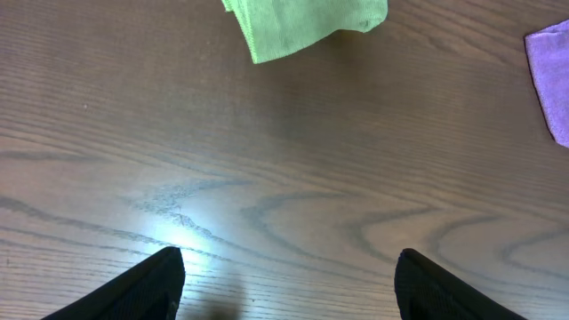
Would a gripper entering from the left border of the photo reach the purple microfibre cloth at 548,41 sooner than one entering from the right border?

no

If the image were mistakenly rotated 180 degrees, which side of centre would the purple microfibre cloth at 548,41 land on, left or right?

left

